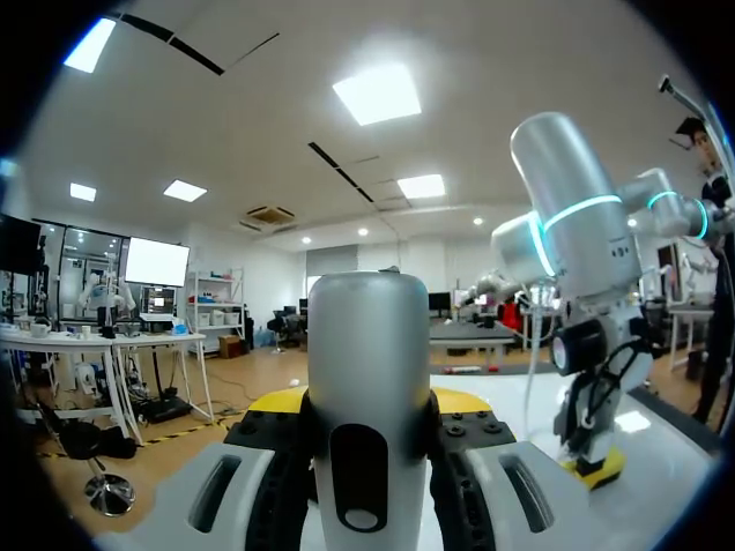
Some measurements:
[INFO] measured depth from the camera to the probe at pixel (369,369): 0.08 metres.
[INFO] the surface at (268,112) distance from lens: 1.73 metres.
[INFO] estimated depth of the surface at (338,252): 5.82 metres.
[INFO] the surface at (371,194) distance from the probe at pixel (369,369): 3.75 metres.
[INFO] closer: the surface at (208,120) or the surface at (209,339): The surface at (208,120).
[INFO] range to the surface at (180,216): 3.58 metres.
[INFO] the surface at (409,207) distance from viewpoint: 4.03 metres.
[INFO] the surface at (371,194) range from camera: 3.60 metres.
